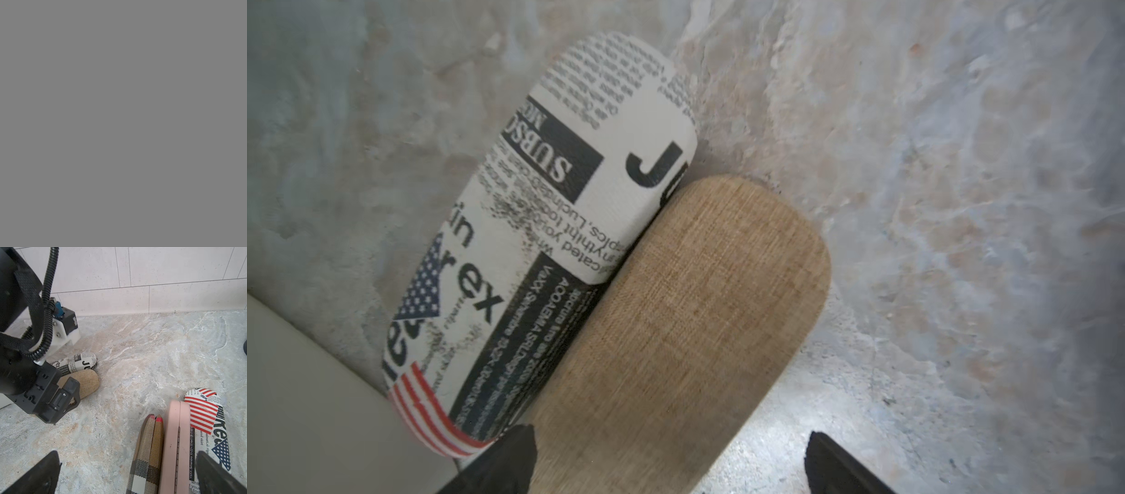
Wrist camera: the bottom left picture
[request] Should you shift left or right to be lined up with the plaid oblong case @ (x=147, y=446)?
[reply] From what I can see, right.
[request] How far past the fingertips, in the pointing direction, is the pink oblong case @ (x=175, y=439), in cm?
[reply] 6.7 cm forward.
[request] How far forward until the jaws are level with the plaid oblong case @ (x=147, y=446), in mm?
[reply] It's 70 mm.
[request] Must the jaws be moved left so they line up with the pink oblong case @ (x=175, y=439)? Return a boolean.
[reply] false
